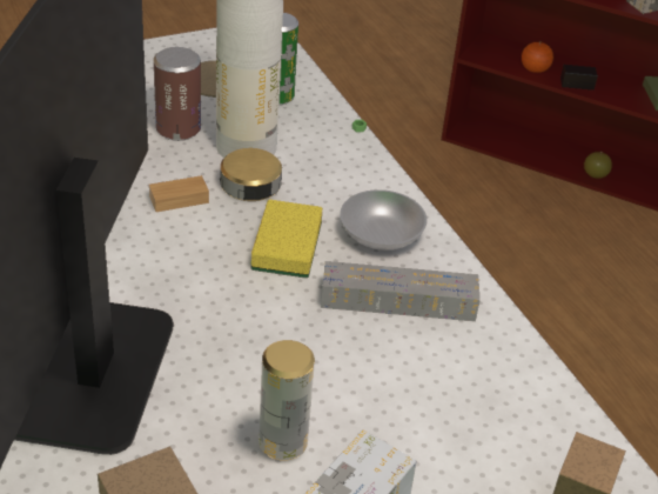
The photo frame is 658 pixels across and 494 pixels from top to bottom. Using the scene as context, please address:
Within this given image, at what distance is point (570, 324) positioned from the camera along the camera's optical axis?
259.4cm

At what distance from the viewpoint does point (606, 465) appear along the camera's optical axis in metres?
1.09

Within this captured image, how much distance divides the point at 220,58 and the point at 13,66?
608mm

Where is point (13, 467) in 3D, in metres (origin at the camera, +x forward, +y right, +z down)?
(1.151, -0.326, 0.228)

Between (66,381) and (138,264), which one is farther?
(138,264)

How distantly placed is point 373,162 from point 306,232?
0.733ft

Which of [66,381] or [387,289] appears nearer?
[66,381]

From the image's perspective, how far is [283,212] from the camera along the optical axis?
4.780 feet

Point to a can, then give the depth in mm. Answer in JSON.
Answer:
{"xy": [250, 174], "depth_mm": 1505}

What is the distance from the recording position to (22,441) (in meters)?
1.18

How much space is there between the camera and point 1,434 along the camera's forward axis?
100.6 centimetres

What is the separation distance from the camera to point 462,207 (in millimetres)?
2904

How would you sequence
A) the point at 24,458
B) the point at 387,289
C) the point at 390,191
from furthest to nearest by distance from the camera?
the point at 390,191
the point at 387,289
the point at 24,458

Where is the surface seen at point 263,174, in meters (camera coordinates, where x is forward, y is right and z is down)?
(1.507, -0.088, -0.098)

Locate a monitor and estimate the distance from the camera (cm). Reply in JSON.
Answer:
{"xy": [45, 234], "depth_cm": 104.8}

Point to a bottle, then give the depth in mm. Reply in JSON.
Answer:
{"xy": [248, 59], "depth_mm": 1471}

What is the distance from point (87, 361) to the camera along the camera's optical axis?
1.20 m

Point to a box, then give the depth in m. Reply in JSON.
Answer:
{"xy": [401, 291], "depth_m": 1.342}

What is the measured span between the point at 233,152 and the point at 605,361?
128.4 centimetres

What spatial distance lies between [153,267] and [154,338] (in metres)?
0.14

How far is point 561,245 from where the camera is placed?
9.228 feet
